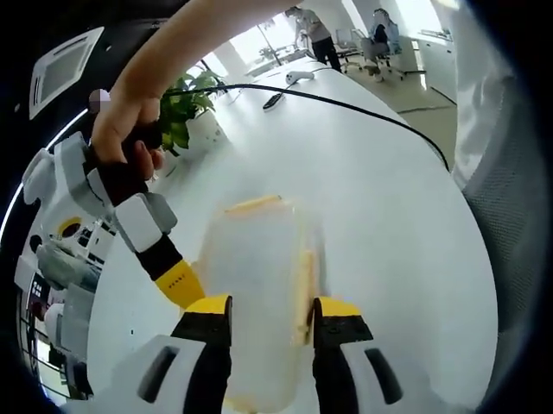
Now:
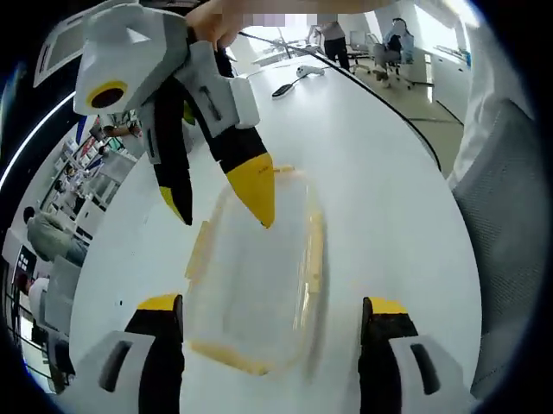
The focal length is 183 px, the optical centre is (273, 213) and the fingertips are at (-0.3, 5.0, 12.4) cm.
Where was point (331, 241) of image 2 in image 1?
[329, 257]
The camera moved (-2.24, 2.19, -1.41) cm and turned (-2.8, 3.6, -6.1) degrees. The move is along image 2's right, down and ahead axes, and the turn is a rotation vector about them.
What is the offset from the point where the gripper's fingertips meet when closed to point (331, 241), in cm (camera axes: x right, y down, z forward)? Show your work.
In image 1: (329, 257)
Lens distortion: too large to triangulate
Depth by eye: about 19.7 cm
Right of the camera: about 6.5 cm
Down from the camera: about 3.1 cm
Offset = (right, down, depth) - fingertips = (6.5, 3.1, 19.7) - (-0.3, 5.0, 12.4) = (6.8, -1.9, 7.3) cm
Is that point where the fingertips would close? no
